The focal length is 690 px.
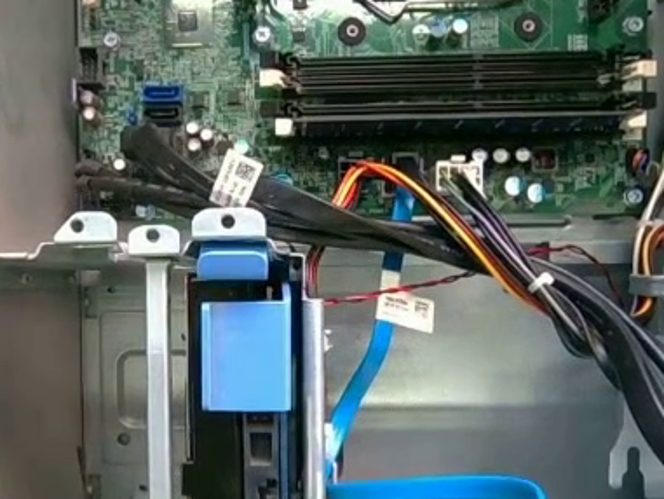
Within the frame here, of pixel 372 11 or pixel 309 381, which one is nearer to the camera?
pixel 309 381

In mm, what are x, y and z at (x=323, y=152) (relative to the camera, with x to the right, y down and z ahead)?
(-4, -40, 296)

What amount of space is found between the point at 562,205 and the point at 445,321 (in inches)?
2.77

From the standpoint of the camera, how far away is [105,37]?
299mm

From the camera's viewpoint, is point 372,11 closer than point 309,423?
No

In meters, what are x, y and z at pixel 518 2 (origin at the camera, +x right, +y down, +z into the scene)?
(0.078, -0.104, 0.315)

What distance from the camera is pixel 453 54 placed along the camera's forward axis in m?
0.31

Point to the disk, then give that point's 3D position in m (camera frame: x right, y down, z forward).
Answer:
(246, 353), at (-0.020, 0.024, 0.161)

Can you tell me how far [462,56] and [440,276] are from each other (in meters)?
0.09

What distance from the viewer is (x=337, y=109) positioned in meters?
0.30

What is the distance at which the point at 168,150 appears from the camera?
24.3 cm

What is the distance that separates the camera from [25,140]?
0.767ft

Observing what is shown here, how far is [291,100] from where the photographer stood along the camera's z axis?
30.0cm

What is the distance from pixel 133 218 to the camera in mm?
303

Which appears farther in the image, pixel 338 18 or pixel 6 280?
pixel 338 18

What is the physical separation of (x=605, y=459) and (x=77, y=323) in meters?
0.25

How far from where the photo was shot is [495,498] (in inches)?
7.87

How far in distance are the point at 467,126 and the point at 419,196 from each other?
46 mm
